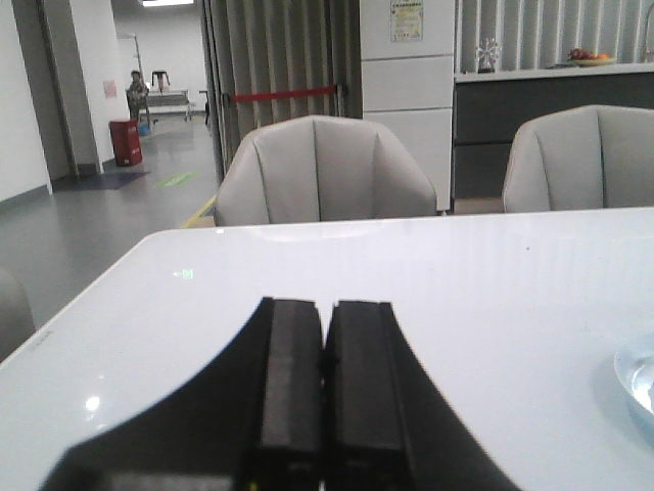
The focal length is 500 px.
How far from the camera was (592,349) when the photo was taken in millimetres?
477

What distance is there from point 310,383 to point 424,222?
827 millimetres

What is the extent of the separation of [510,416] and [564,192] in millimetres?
783

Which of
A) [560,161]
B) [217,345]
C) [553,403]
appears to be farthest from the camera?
[560,161]

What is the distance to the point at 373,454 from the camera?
0.230 feet

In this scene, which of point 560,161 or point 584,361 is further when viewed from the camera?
point 560,161

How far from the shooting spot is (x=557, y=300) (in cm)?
57.8

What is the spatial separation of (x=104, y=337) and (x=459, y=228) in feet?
1.860

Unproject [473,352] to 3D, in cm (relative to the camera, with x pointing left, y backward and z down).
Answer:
(-14.0, -48.2, 12.4)

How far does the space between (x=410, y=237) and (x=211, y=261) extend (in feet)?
1.046

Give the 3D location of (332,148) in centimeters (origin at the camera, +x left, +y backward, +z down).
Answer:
(-1.1, -118.2, -17.5)

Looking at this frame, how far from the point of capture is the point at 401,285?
2.088ft

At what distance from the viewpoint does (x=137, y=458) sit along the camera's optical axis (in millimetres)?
63

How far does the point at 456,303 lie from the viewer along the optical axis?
582mm

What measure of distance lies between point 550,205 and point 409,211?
29.0 cm

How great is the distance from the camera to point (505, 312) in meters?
0.557

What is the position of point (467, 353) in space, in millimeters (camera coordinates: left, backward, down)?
(-133, -481, 125)

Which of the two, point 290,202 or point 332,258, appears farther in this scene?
point 290,202

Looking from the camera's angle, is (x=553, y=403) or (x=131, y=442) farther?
(x=553, y=403)

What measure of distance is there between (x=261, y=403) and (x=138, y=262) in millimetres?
747

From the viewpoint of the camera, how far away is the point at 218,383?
81mm

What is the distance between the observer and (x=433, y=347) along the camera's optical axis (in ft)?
1.625

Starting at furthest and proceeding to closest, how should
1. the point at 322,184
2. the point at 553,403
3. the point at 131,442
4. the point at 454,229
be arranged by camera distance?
the point at 322,184 → the point at 454,229 → the point at 553,403 → the point at 131,442
